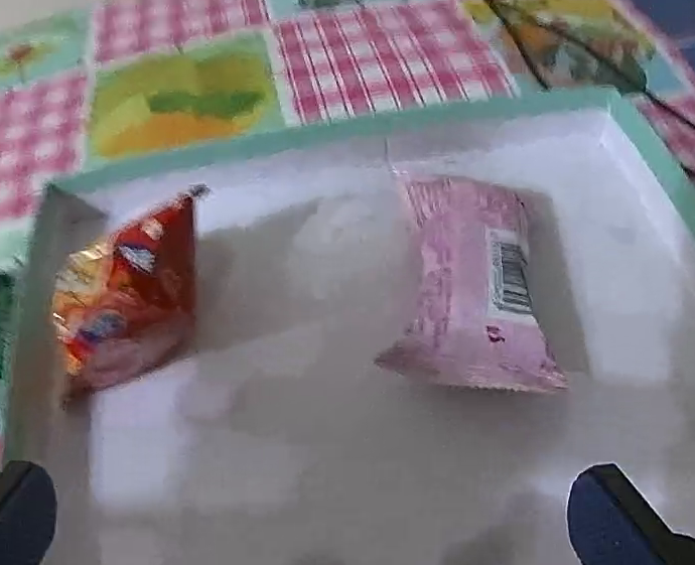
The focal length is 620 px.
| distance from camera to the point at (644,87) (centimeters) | 32.3 |
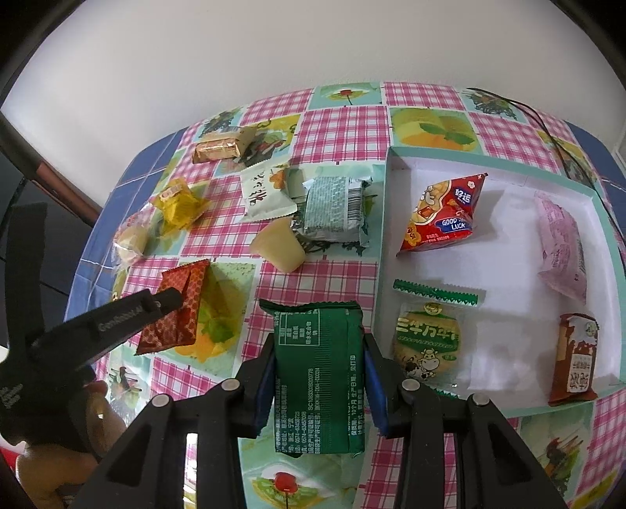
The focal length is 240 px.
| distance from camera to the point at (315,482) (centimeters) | 13.5 |
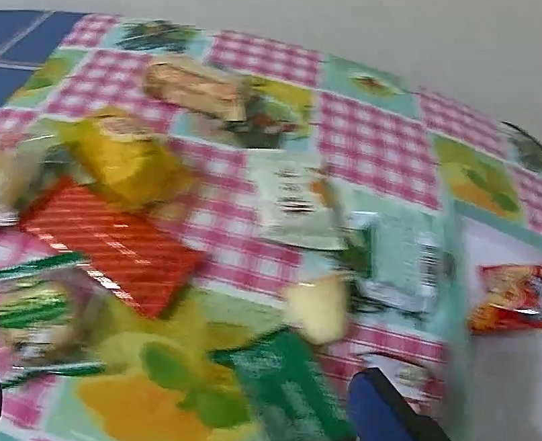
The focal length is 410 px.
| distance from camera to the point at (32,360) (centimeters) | 17.8 |
